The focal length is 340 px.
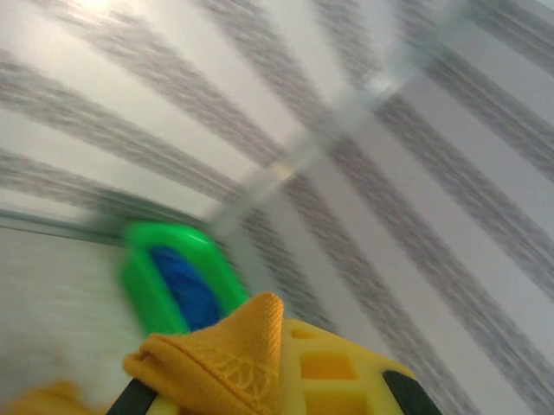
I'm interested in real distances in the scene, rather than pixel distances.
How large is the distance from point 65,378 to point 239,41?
1.782ft

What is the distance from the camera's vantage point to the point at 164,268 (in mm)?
614

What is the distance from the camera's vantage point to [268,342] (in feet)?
0.245

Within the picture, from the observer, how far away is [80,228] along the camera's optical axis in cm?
65.0

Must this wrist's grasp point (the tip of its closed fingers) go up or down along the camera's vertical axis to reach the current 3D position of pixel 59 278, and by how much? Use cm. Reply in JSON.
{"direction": "down", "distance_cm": 7.5}

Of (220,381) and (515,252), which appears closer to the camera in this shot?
(220,381)

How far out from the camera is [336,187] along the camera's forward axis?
761mm

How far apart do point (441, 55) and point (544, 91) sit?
204 millimetres

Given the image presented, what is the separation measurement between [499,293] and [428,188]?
223mm

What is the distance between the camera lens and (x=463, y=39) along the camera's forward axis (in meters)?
0.698

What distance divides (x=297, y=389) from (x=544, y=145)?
2.404 feet

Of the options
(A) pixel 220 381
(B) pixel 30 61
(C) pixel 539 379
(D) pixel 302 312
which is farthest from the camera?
(D) pixel 302 312

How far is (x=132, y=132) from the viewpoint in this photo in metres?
0.564

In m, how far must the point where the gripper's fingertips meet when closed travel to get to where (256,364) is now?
0.027

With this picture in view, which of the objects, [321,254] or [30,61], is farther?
[321,254]

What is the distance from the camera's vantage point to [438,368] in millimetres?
599

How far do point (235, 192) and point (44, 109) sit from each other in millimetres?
453

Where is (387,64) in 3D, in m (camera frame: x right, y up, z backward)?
(0.254, 0.320, -0.740)

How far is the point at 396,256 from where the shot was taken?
671 mm

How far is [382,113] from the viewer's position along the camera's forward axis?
0.746m

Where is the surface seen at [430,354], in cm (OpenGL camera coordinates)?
(28.8, -25.9, -60.9)

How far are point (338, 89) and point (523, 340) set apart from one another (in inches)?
22.76

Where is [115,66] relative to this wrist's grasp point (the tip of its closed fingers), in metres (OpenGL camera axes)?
(-0.216, 0.234, -0.373)

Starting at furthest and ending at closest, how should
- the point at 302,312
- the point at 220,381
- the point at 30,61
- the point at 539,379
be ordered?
the point at 302,312
the point at 539,379
the point at 30,61
the point at 220,381

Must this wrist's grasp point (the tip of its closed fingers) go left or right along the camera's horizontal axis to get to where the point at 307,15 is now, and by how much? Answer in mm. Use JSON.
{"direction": "right", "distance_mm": 59}

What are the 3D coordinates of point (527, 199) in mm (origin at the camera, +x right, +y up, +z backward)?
(449, 19, -590)

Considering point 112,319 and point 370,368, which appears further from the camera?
point 112,319
